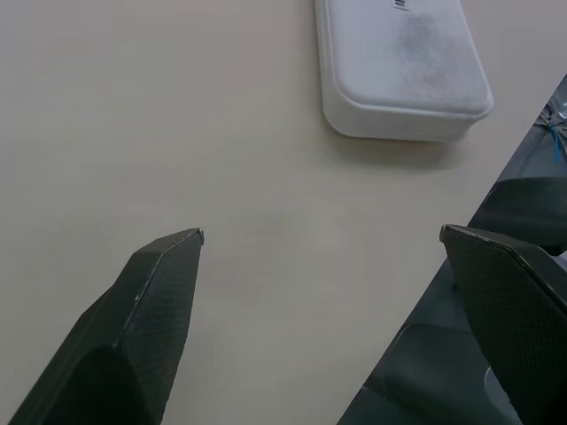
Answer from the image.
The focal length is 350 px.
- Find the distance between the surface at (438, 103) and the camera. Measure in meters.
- 0.166 m.
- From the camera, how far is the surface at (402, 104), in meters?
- 0.164 m.
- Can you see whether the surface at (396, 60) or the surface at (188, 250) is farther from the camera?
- The surface at (396, 60).
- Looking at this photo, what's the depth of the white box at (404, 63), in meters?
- 0.175 m.
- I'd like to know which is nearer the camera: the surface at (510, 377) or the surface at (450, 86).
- The surface at (510, 377).
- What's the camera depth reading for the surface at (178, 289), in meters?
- 0.080 m.
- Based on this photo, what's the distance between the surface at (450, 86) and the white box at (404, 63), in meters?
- 0.025 m.
